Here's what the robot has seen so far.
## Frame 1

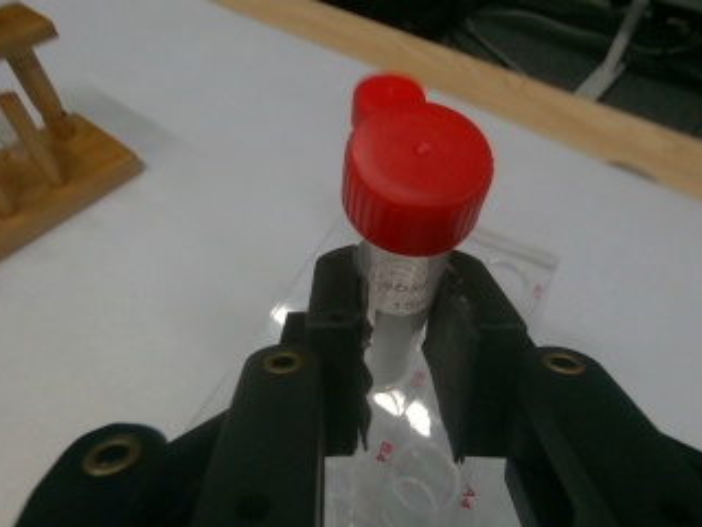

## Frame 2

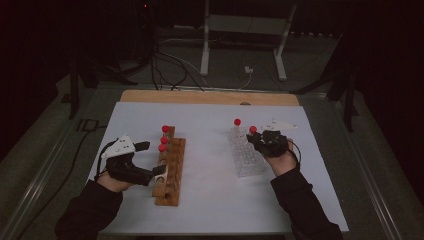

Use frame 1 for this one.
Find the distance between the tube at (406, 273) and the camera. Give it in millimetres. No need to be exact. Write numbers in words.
seventy-five millimetres
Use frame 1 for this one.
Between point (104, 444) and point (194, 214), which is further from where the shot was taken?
point (194, 214)
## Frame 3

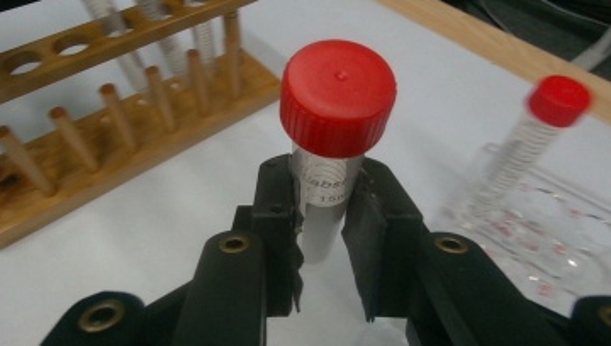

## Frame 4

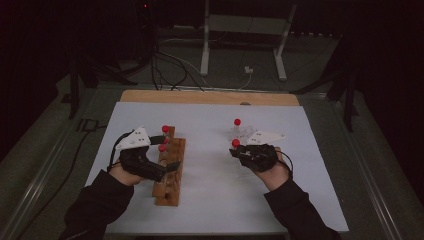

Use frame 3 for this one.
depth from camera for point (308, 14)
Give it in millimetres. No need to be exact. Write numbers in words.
four hundred nine millimetres
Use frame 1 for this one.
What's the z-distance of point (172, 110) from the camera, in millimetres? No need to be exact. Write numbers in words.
three hundred thirty-eight millimetres
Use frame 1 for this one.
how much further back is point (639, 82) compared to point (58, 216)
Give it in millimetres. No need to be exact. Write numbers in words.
one thousand two hundred fifty millimetres
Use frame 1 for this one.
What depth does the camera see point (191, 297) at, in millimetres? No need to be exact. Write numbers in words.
two hundred forty-two millimetres
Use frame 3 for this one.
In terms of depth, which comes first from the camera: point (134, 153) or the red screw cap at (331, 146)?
the red screw cap at (331, 146)
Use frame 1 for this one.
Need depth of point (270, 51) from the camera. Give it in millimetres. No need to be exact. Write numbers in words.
three hundred eighty-eight millimetres
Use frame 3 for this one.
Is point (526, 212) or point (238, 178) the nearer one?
point (526, 212)
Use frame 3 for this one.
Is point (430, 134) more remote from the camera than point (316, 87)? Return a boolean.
true
